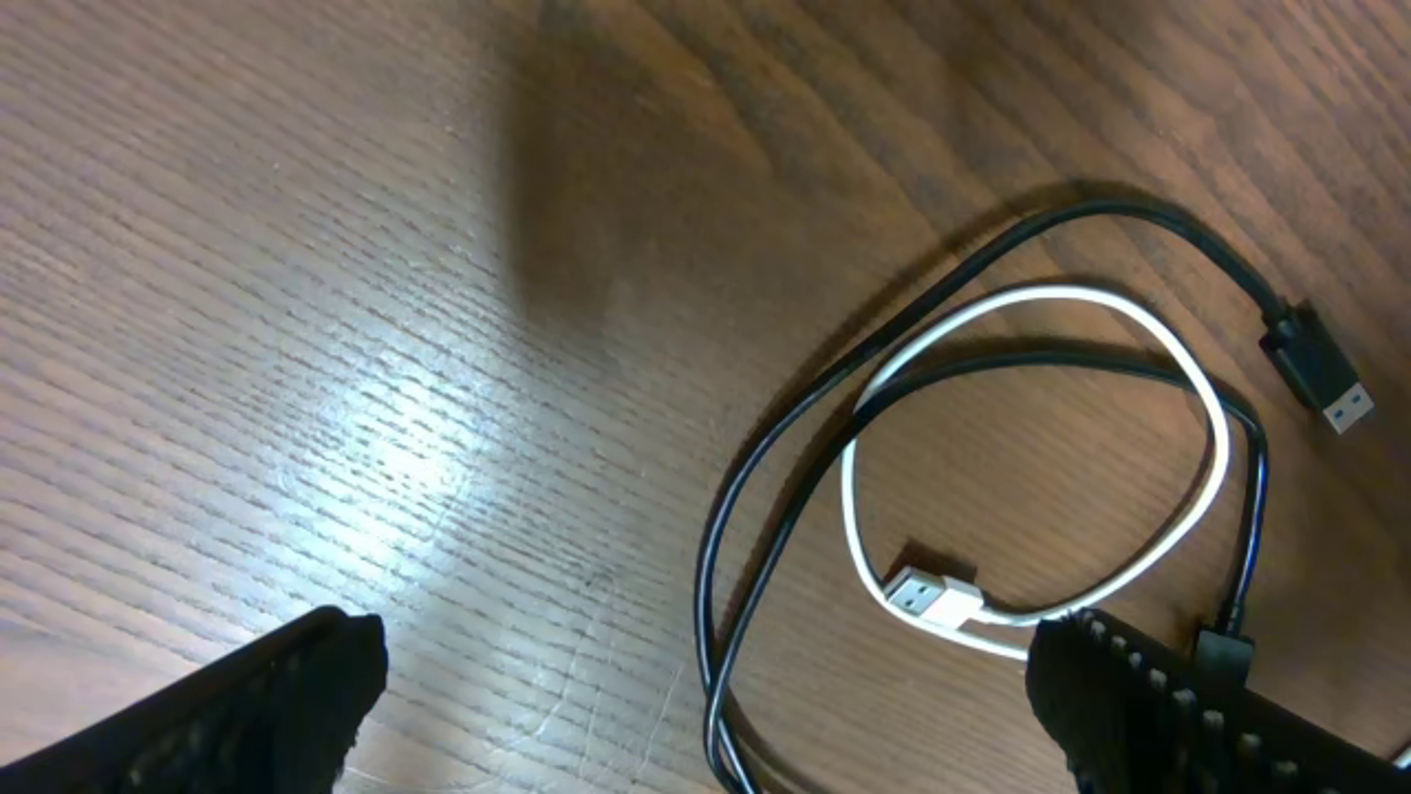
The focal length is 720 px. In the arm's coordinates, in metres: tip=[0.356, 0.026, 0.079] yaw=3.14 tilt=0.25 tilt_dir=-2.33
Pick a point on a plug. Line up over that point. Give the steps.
Plug: pixel (1301, 349)
Where the gripper would land: (645, 436)
Offset right in the image ≈ 0.180 m
Offset up in the image ≈ 0.020 m
Image right, in the arm's axes = (cos(yaw), sin(yaw)) = (cos(3.14), sin(3.14)) = (-1.000, 0.002)
Image up, in the arm's axes = (-sin(yaw), cos(yaw)) = (-0.002, -1.000)
Move = offset right · image right + offset up · image up = 0.180 · (-1.000, 0.002) + 0.020 · (-0.002, -1.000) = (-0.180, -0.020) m
Target = tip + move = (0.356, 0.026) + (-0.180, -0.020) = (0.176, 0.006) m
Distance to move = √((-0.180)² + (-0.020)²) = 0.181 m
Lined up already (within 0.02 m)? 0.181 ≥ 0.02, so no
